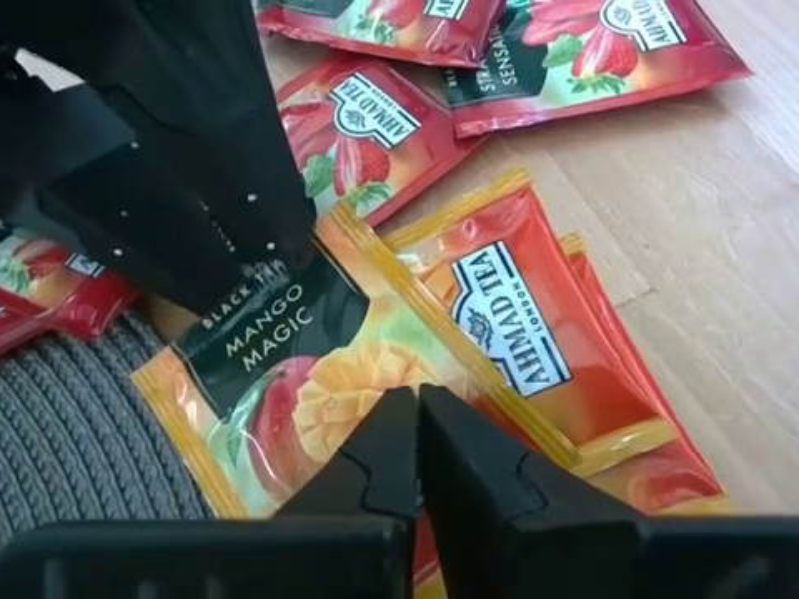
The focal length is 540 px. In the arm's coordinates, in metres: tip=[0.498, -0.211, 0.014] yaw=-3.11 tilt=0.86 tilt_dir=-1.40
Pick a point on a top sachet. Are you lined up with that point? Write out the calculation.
Top sachet: pixel (307, 360)
Where the gripper would land if lowered straight down: (415, 418)
Offset right in the picture ≈ -0.023 m
Offset up in the picture ≈ 0.011 m
Picture right, in the arm's axes = (cos(yaw), sin(yaw)) = (cos(-3.11), sin(-3.11)) = (-1.000, -0.032)
Picture up, in the arm's axes = (-sin(yaw), cos(yaw)) = (0.032, -1.000)
Move = offset right × picture right + offset up × picture up = -0.023 × (-1.000, -0.032) + 0.011 × (0.032, -1.000) = (0.023, -0.010) m
Target = tip + move = (0.498, -0.211) + (0.023, -0.010) = (0.521, -0.221) m
Distance to move = √(0.023² + (-0.010)²) = 0.025 m
Lined up (within 0.02 m)? 0.025 ≥ 0.02, so no
